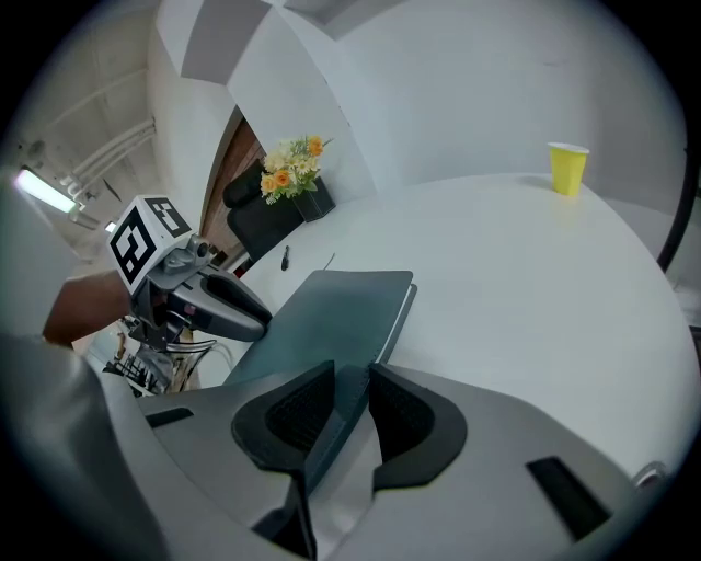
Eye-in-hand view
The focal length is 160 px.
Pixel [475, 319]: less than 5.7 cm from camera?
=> no
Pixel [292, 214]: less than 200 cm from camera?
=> yes
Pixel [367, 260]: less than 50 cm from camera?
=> yes
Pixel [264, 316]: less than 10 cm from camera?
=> no
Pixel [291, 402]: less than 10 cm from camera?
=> yes
